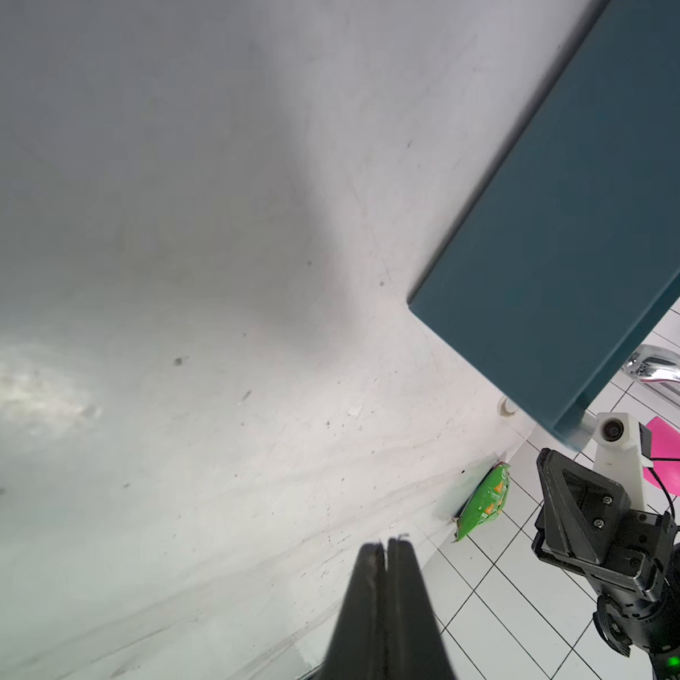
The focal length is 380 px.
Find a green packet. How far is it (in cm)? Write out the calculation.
Position in the image: (482, 507)
Edges: (459, 541), (508, 471)
Span in pixels = √((508 - 459)² + (541 - 471)²) = 85 px
True span ≈ 13.3 cm
Depth = focal length · true span / span in pixels = 380 · 13.3 / 85 = 59.5 cm
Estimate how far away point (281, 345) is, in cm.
10.3
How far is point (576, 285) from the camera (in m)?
0.112
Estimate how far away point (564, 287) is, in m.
0.113
